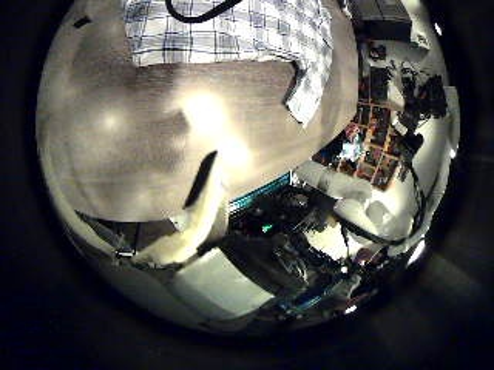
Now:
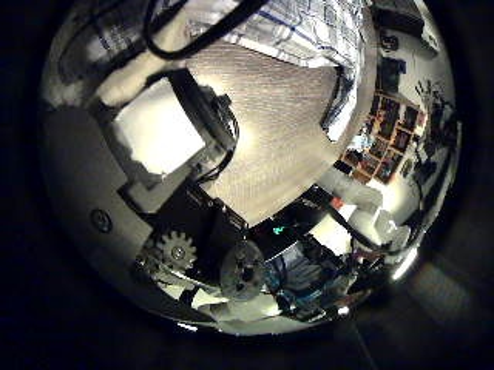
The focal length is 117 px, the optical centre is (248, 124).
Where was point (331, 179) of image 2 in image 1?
[312, 171]
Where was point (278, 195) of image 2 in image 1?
[253, 161]
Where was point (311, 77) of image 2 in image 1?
[266, 69]
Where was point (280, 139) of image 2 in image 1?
[246, 105]
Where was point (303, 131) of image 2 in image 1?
[265, 105]
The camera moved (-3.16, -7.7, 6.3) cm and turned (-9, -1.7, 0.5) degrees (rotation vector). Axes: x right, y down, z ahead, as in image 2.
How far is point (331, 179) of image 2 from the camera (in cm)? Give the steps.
In image 1: (312, 171)
Lens distortion: too large to triangulate
Depth by eye ≈ 34.1 cm
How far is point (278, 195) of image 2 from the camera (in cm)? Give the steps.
In image 1: (253, 161)
Lens distortion: too large to triangulate
Depth by eye ≈ 16.8 cm
